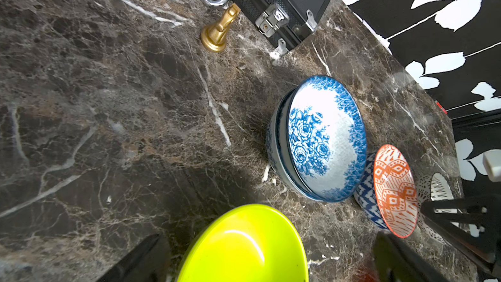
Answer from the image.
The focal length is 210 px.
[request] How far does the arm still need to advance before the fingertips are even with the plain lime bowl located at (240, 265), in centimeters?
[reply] Still 5.7 cm.
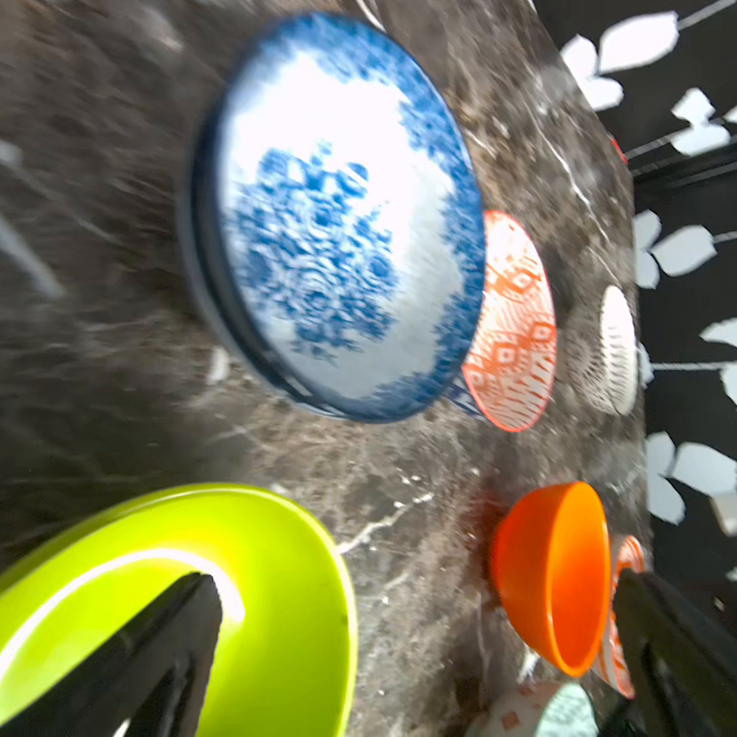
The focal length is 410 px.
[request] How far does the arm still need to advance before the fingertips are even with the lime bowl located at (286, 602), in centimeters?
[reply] Still 3.3 cm.
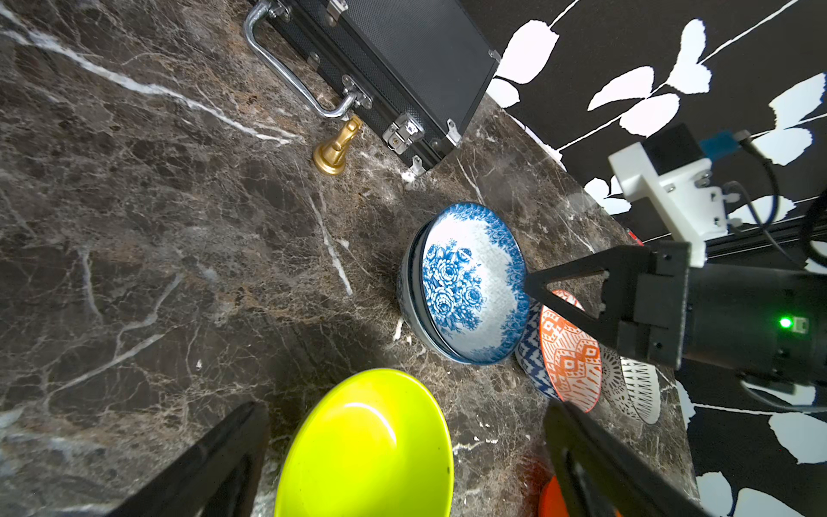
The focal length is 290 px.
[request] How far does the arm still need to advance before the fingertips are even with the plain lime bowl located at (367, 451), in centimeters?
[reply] Still 6.0 cm.
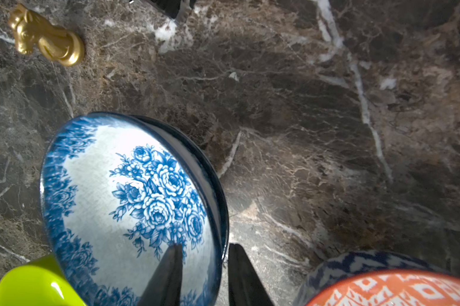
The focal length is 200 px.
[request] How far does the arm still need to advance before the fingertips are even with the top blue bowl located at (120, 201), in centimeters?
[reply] Still 5.1 cm.
